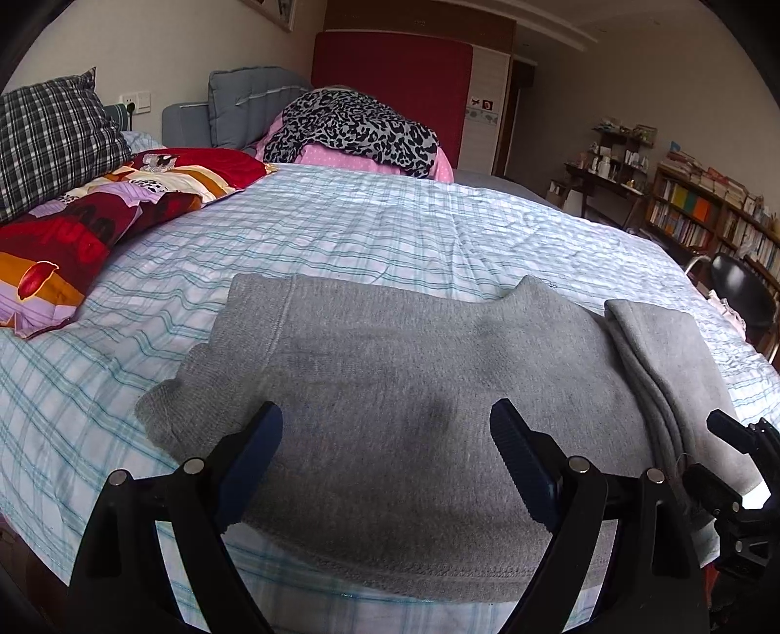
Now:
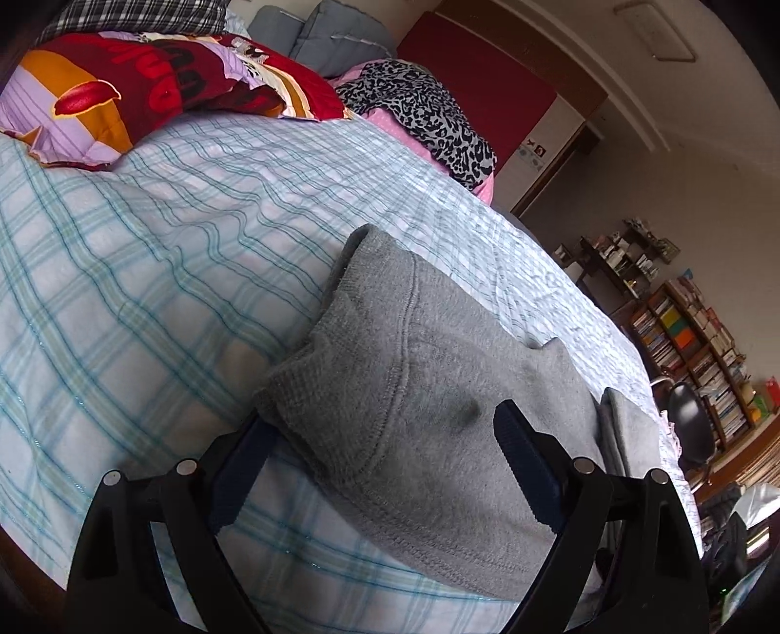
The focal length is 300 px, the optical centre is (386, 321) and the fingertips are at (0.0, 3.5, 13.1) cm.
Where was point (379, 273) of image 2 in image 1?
[240, 312]
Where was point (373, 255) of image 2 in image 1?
[236, 300]
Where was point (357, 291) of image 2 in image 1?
[217, 337]
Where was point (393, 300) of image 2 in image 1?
[258, 328]
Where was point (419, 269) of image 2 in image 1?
[294, 288]
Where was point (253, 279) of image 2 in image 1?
[174, 357]
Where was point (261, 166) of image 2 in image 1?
[184, 262]
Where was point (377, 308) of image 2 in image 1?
[235, 343]
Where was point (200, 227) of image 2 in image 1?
[132, 336]
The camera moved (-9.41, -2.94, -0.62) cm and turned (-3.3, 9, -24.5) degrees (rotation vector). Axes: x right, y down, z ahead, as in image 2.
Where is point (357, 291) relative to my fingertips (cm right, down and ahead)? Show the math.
In image 1: (217, 337)
Lens distortion: too large to triangulate
Depth by eye ~ 13.6 cm
Right of the camera = (x - centre x) * depth / focal length = (357 - 386) * 13.6 / 300 = -1.3 cm
Down from the camera = (y - centre y) * depth / focal length = (291 - 321) * 13.6 / 300 = -1.4 cm
From the fingertips = (right, down, depth) - fingertips = (-1.3, -1.4, 13.6) - (0.0, 3.5, 13.1) = (-1.3, -4.9, 0.5) cm
Between the fingers? no
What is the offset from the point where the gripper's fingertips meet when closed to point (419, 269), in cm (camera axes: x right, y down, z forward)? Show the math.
In image 1: (294, 288)
Lens distortion: small
Corrected for the turn = (294, 288) rotated by (3.3, -9, 24.5) degrees = (267, 220)
Parallax in x = 267 - 419 = -152 px
Pixels from centre = 267 - 386 = -119 px
Depth = (focal length * move right - pixels from centre * move ahead) / parallax = (300 * (-9.41) - (-119) * (-0.62)) / (-152) = (-2823 - 73.78) / (-152) = -2896.78 / (-152) = 19.1 cm
Right of the camera = (x - centre x) * depth / focal length = (419 - 386) * 19.1 / 300 = 2.1 cm
Down from the camera = (y - centre y) * depth / focal length = (269 - 321) * 19.1 / 300 = -3.3 cm
From the fingertips = (right, down, depth) - fingertips = (2.1, -3.3, 19.1) - (0.0, 3.5, 13.1) = (2.1, -6.8, 6.0) cm
Between the fingers? no
